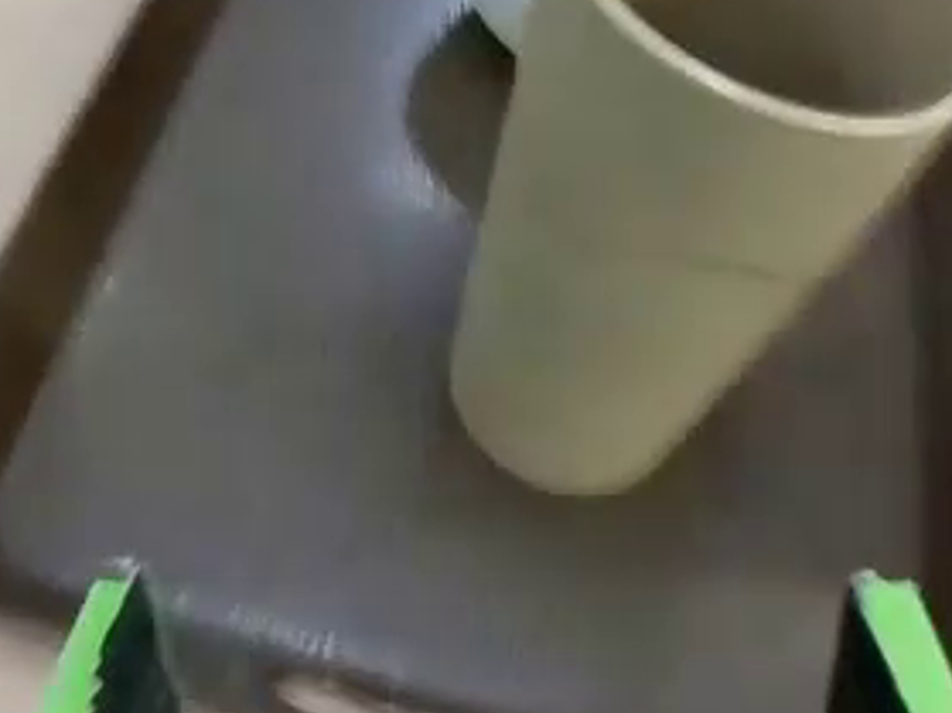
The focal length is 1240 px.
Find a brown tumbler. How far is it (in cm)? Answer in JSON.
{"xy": [789, 49], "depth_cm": 26.8}
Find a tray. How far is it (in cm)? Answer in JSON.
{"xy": [189, 383], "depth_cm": 31.9}
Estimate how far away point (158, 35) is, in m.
0.371
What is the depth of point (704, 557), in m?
0.318
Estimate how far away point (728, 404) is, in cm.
34.8
